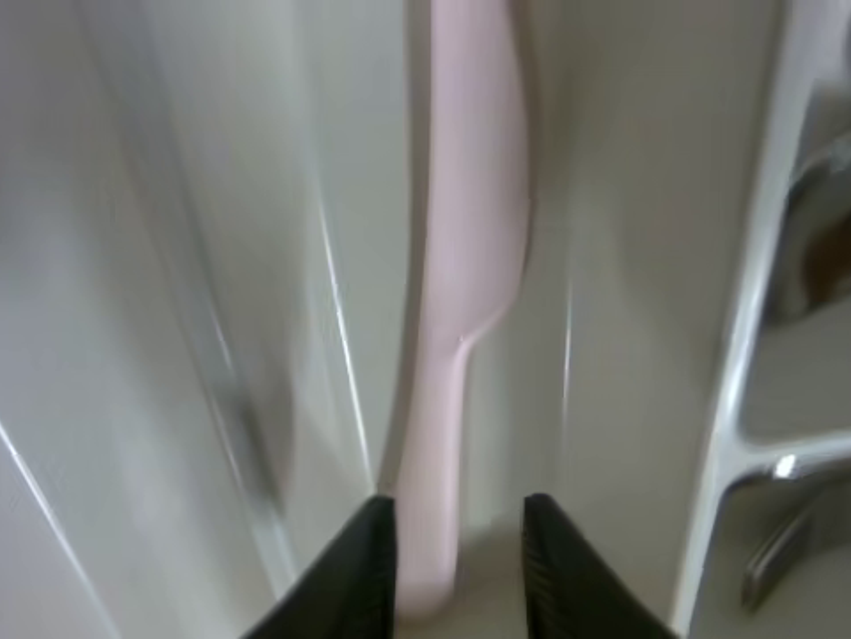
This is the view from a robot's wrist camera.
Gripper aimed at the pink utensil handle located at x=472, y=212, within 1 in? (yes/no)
no
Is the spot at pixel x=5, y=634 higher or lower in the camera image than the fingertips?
lower
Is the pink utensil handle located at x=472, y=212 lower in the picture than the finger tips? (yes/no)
no
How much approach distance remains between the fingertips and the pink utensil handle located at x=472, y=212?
5.2 cm
